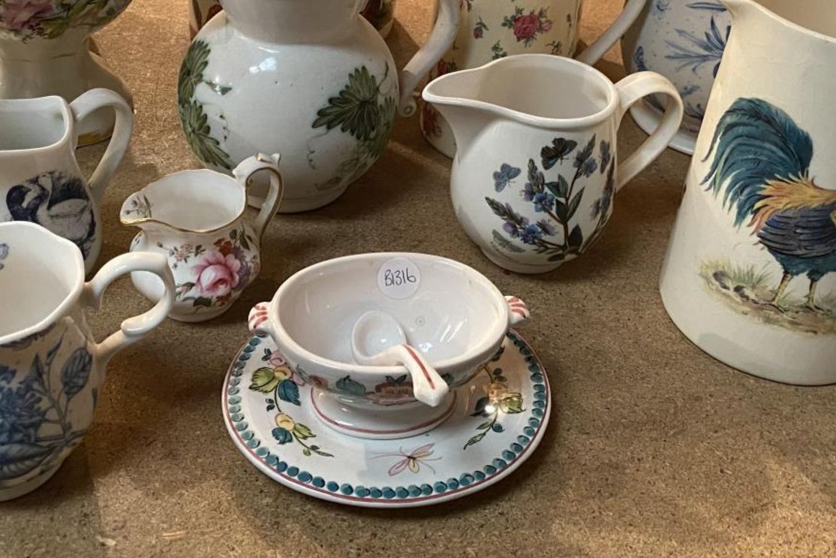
the ceramic saucer located at (387, 465) camera depth:
750 millimetres
the small rooster jug located at (828, 167) camera distance:
782 millimetres
more remote of the spot at pixel (197, 322) and the spot at pixel (150, 51):
The spot at pixel (150, 51)
camera depth of the spot at pixel (478, 119):
859 millimetres
camera range to the spot at pixel (522, 252):
867 millimetres
